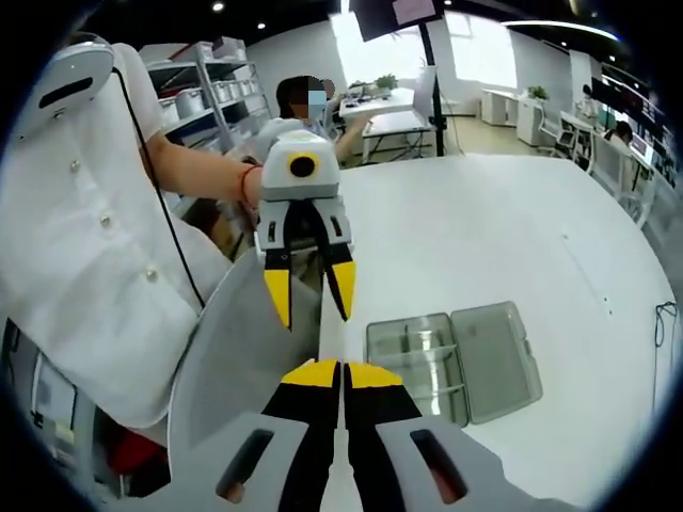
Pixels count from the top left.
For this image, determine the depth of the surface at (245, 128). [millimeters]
2344
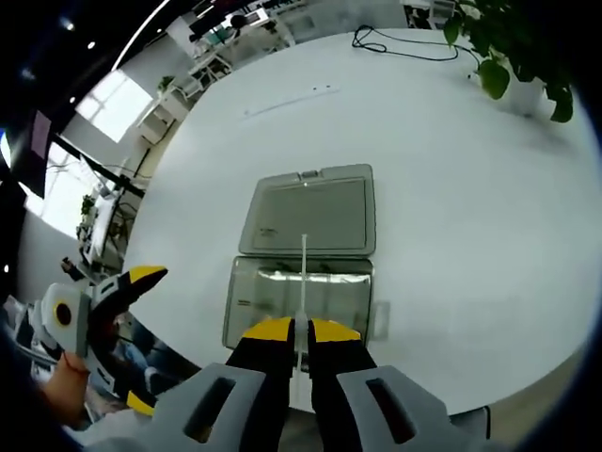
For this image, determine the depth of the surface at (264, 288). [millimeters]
250
